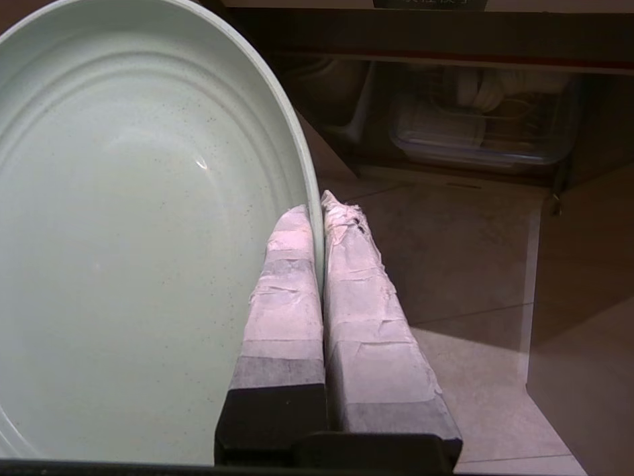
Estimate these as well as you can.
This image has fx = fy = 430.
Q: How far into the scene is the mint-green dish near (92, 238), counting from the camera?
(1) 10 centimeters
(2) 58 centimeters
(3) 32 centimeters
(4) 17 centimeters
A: 4
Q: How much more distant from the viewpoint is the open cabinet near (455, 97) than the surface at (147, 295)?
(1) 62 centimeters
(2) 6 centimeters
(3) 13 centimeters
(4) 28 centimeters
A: 1
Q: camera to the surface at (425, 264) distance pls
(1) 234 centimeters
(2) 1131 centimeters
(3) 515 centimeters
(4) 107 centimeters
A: 4
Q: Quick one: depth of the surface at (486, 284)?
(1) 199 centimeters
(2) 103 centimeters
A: 2
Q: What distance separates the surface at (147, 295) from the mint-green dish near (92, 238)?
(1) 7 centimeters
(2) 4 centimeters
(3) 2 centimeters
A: 2
